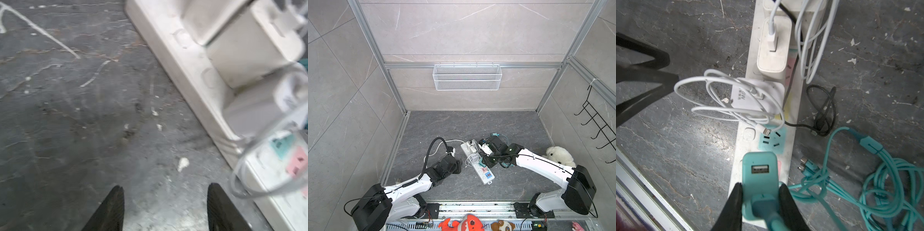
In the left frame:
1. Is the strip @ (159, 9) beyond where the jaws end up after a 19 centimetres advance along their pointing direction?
No.
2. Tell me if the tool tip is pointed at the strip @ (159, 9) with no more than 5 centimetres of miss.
No.
